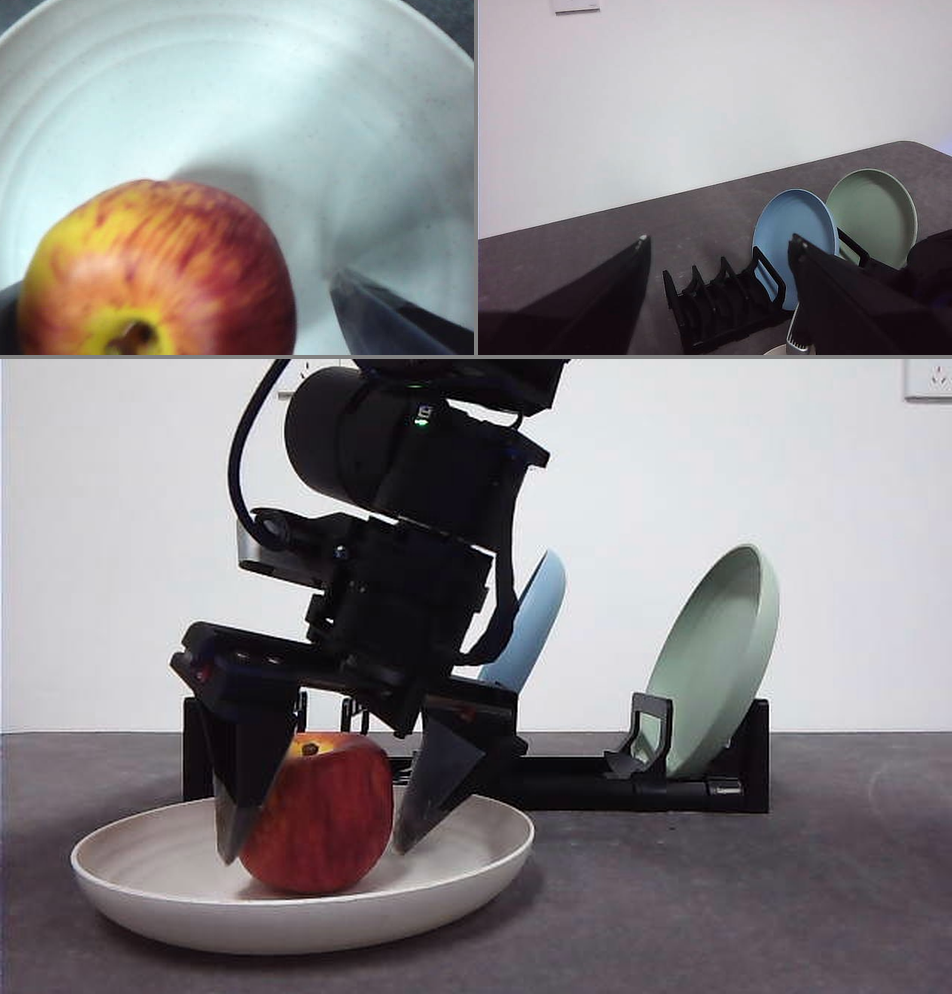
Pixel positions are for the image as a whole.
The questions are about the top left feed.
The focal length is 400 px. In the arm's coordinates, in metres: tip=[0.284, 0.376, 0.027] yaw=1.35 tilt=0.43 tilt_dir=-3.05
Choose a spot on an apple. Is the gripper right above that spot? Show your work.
Apple: at (159, 297)
Going straight down, the gripper lands at: (197, 275)
Offset right in the picture ~ 0.000 m
Offset up in the picture ~ 0.004 m
Picture right, in the arm's axes = (cos(yaw), sin(yaw)) = (cos(1.35), sin(1.35)) = (0.219, 0.976)
Picture up, in the arm's axes = (-sin(yaw), cos(yaw)) = (-0.976, 0.219)
Move = offset right * picture right + offset up * picture up = 0.000 * (0.219, 0.976) + 0.004 * (-0.976, 0.219) = (-0.004, 0.001) m
Goal = tip + move = (0.284, 0.376) + (-0.004, 0.001) = (0.280, 0.377) m
Length of the move = sqrt((-0.004)**2 + 0.001**2) = 0.004 m
Lined up (within 0.02 m)? 0.004 < 0.02, so yes
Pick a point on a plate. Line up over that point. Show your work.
Plate: at (172, 93)
Going straight down, the gripper lands at: (197, 275)
Offset right in the picture ~ -0.010 m
Offset up in the picture ~ 0.062 m
Picture right, in the arm's axes = (cos(yaw), sin(yaw)) = (cos(1.35), sin(1.35)) = (0.219, 0.976)
Picture up, in the arm's axes = (-sin(yaw), cos(yaw)) = (-0.976, 0.219)
Move = offset right * picture right + offset up * picture up = -0.010 * (0.219, 0.976) + 0.062 * (-0.976, 0.219) = (-0.063, 0.004) m
Goal = tip + move = (0.284, 0.376) + (-0.063, 0.004) = (0.221, 0.380) m
Length of the move = sqrt((-0.063)**2 + 0.004**2) = 0.063 m
Already lined up (within 0.02 m)? 0.063 >= 0.02, so no
